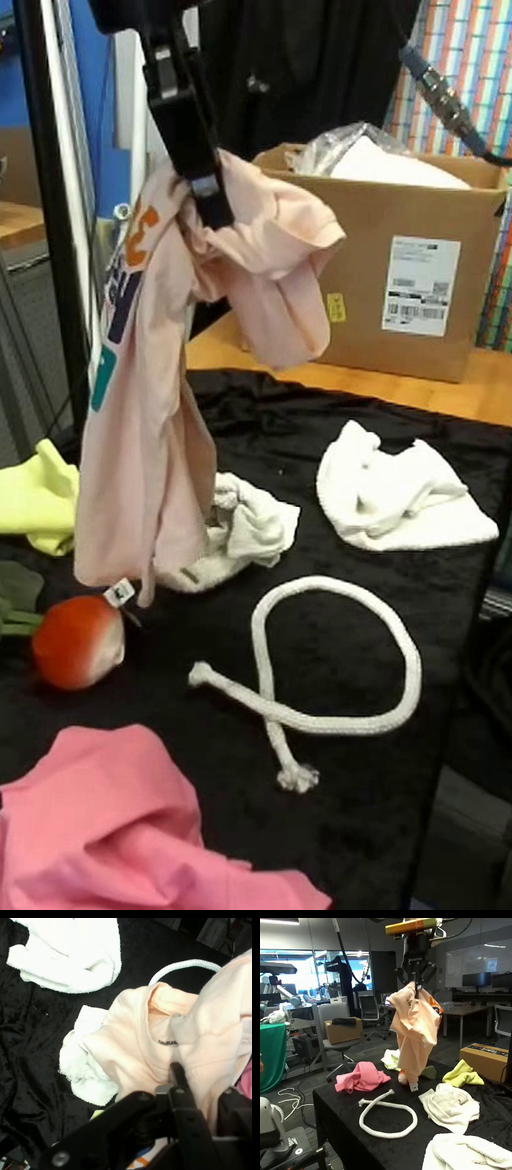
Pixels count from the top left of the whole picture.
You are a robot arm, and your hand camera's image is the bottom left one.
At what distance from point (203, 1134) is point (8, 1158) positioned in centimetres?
58.6

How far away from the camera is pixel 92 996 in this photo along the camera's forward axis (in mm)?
560

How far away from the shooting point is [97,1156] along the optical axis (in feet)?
0.29

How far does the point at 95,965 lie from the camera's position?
53.0 centimetres

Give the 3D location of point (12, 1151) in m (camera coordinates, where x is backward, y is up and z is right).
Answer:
(-0.552, -0.225, -0.237)

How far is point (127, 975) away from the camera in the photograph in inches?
21.80

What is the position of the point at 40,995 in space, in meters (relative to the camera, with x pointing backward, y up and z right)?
(-0.567, 0.104, -0.183)

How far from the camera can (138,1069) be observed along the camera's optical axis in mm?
170

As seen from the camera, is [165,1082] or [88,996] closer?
[165,1082]

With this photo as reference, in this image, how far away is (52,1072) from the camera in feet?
1.87

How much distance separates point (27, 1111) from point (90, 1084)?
166 millimetres

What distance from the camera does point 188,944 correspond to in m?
0.54

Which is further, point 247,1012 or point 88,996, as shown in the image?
point 88,996

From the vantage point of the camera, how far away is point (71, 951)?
52.4 cm

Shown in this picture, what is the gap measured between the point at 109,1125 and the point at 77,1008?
0.48 meters

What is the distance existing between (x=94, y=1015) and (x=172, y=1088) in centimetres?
44.5
